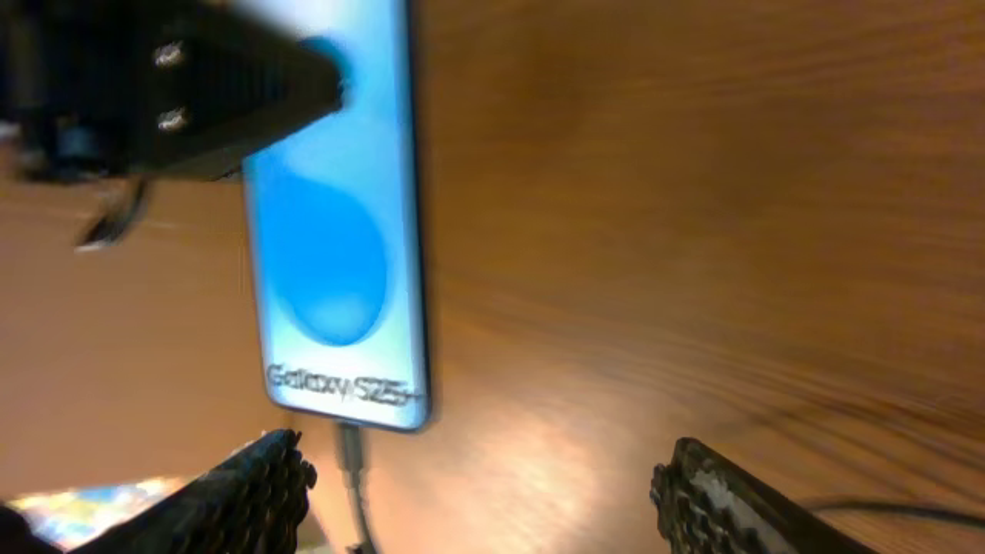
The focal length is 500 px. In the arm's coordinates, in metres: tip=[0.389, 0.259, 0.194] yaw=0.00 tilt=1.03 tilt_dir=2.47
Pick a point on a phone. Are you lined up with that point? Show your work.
Phone: at (333, 182)
Going straight down, the gripper lands at: (856, 395)
Error right in the image ≈ -0.075 m
Error up in the image ≈ 0.072 m
Image right, in the arm's axes = (cos(yaw), sin(yaw)) = (cos(0.00), sin(0.00)) = (1.000, 0.000)
Image up, in the arm's axes = (-sin(yaw), cos(yaw)) = (0.000, 1.000)
Move = error right × image right + error up × image up = -0.075 × (1.000, 0.000) + 0.072 × (0.000, 1.000) = (-0.075, 0.072) m
New position = tip + move = (0.389, 0.259) + (-0.075, 0.072) = (0.314, 0.331) m
Length of the move = √((-0.075)² + 0.072²) = 0.104 m
Lined up (within 0.02 m)? 0.104 ≥ 0.02, so no
